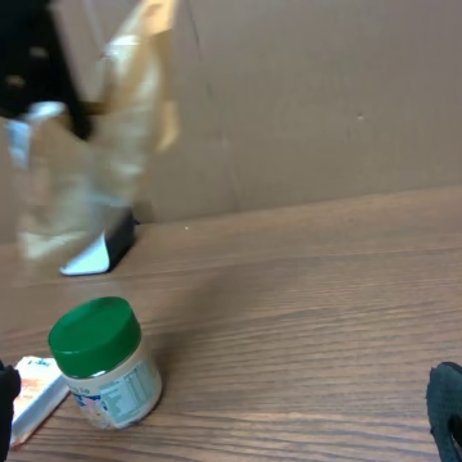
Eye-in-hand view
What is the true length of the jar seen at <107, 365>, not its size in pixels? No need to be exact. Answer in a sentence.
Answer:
I'd put the jar seen at <107, 365> at 4 inches.
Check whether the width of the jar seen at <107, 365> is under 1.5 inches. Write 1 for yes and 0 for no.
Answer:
0
